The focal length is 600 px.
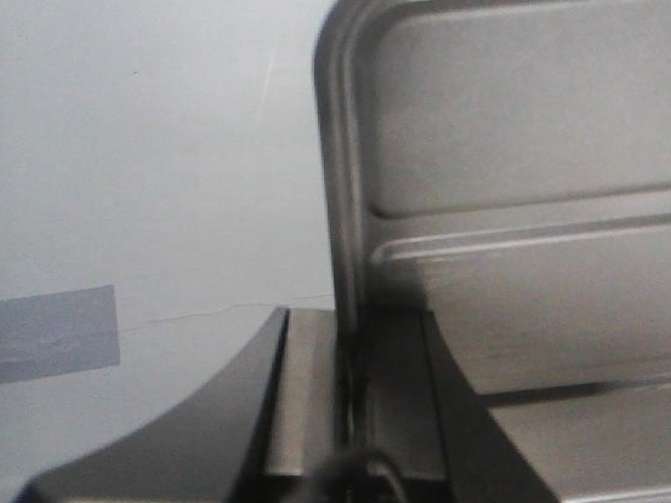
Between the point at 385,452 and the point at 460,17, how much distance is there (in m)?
0.067

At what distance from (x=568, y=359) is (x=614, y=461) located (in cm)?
2.4

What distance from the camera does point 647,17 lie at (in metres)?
0.101

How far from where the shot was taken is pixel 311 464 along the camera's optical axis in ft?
0.250

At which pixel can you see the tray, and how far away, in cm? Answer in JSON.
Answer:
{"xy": [549, 142], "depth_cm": 11.0}

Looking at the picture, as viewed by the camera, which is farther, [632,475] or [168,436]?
[632,475]

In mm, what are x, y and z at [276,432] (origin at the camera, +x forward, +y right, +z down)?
(81, -8, 24)

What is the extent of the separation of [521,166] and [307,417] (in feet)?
0.199

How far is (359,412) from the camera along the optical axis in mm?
92

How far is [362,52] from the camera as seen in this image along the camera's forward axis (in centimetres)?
9.5

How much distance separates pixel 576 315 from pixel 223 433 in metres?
0.085

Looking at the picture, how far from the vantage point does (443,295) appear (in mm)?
119

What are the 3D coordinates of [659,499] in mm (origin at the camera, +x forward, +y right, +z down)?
(133, 70, 54)

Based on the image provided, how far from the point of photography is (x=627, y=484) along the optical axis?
13.1 cm

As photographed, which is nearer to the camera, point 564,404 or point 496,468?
point 496,468

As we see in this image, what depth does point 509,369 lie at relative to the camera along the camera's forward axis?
13.2 cm

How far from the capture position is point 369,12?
0.302 ft

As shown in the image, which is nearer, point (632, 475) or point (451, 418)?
point (451, 418)
